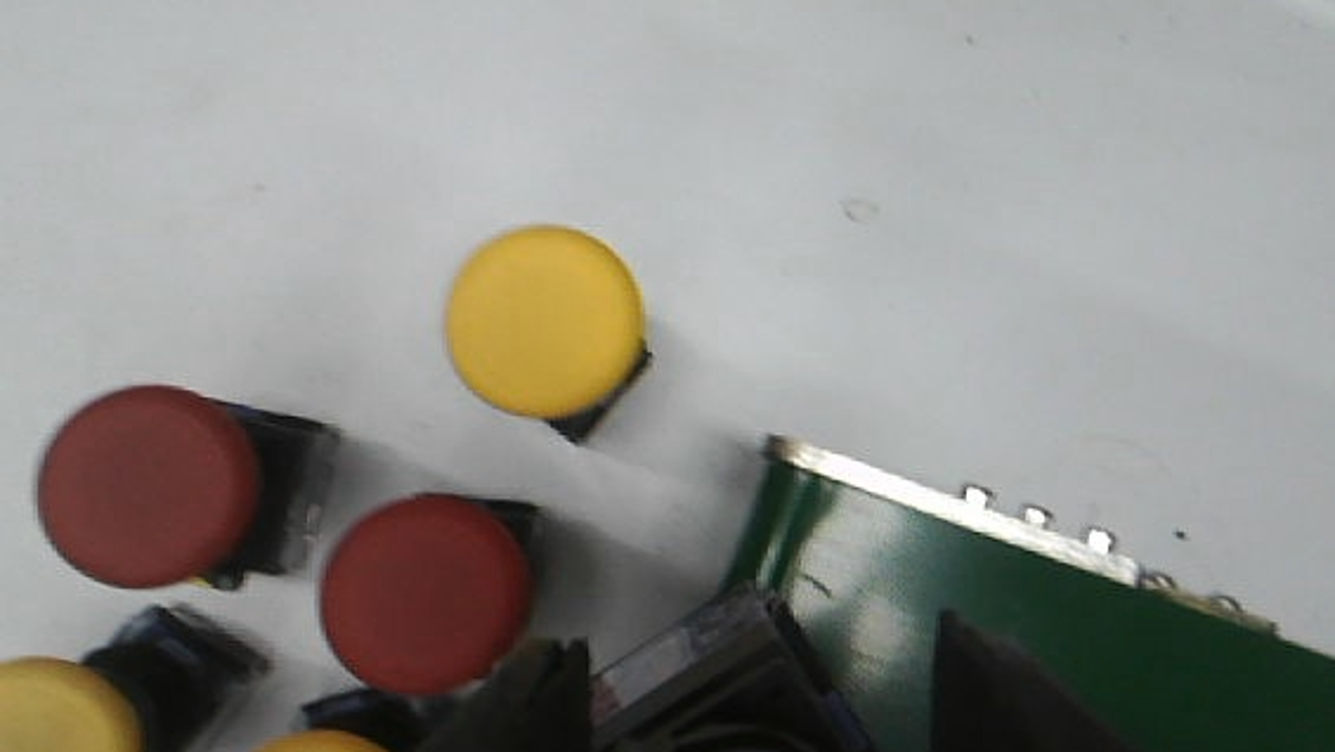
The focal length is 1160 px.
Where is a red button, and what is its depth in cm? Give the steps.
Pixel: (150, 481)
Edge pixels: (148, 386), (148, 585)
Apparent span = 585 - 386 = 199 px
True span ≈ 3.7 cm
Distance from the camera = focal length × true span / apparent span = 1160 × 3.7 / 199 = 21.6 cm
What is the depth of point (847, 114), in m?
0.308
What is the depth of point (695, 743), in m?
0.142
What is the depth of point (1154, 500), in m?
0.313
